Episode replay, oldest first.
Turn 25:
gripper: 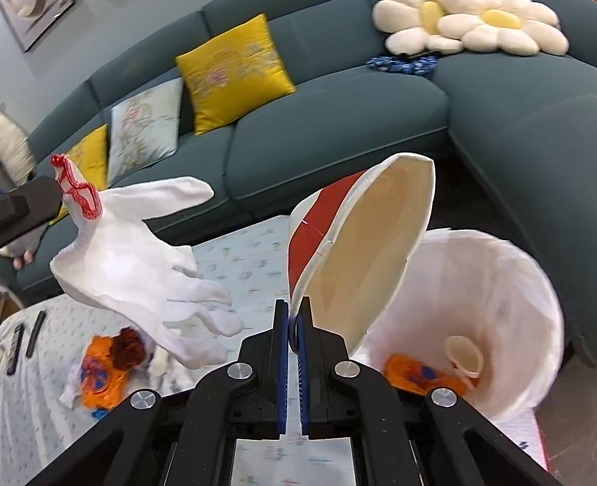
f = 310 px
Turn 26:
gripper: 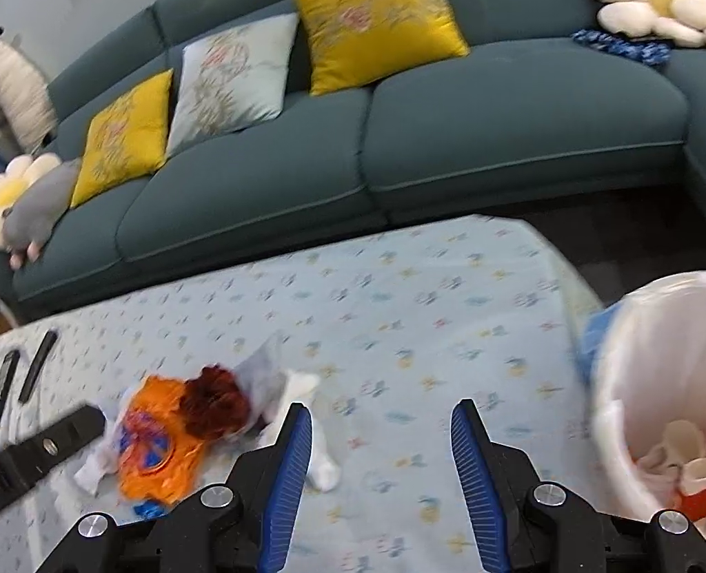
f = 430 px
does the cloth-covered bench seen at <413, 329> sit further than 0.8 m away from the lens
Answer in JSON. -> {"result": false}
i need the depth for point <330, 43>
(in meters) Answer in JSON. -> {"result_m": 1.024}
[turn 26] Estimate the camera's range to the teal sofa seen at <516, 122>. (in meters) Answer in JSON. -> {"result_m": 0.724}
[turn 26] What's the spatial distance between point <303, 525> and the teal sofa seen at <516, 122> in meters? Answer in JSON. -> {"result_m": 0.742}
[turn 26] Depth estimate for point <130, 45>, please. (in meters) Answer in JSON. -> {"result_m": 1.278}
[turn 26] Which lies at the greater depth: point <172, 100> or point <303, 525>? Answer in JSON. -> {"result": "point <172, 100>"}
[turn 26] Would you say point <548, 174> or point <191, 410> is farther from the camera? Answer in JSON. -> {"result": "point <548, 174>"}
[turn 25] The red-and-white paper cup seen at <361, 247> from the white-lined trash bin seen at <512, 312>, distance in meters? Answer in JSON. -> {"result_m": 0.298}
